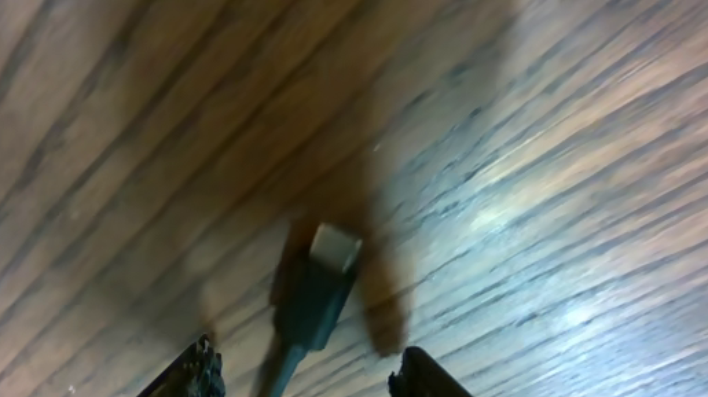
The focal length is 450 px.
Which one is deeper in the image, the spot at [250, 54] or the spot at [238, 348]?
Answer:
Checking the spot at [238, 348] against the spot at [250, 54], the farther from the camera turns out to be the spot at [238, 348].
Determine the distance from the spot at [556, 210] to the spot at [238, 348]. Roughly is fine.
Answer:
The distance of the spot at [556, 210] from the spot at [238, 348] is about 3 inches.
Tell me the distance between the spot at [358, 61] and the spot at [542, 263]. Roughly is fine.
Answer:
The distance from the spot at [358, 61] to the spot at [542, 263] is 2 inches.
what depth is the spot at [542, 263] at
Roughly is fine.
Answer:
From the viewpoint of this photo, the spot at [542, 263] is 4 inches away.
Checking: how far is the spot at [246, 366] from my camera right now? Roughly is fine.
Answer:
From the lens, the spot at [246, 366] is about 4 inches away.
